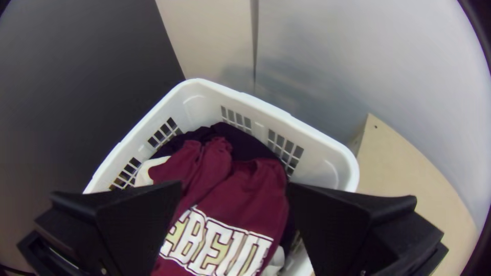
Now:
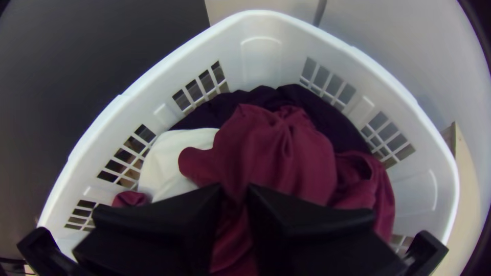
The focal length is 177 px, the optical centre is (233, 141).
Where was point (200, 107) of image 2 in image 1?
[165, 145]
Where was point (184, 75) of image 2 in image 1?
[152, 129]
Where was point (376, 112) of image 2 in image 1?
[267, 130]
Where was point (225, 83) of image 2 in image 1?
[178, 128]
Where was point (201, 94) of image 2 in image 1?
[164, 137]
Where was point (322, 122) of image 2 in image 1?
[236, 143]
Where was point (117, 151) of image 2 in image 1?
[120, 172]
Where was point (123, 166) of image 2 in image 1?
[124, 182]
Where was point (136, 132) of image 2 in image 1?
[130, 161]
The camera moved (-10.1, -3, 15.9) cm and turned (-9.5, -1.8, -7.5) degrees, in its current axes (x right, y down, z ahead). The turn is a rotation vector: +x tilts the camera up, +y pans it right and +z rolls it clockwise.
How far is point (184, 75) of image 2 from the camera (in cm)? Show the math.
Match in image 1: (152, 129)
Lens distortion: too large to triangulate
Depth ≈ 19.9 cm
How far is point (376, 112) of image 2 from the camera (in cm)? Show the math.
Match in image 1: (267, 130)
Lens distortion: too large to triangulate
Depth ≈ 16.7 cm
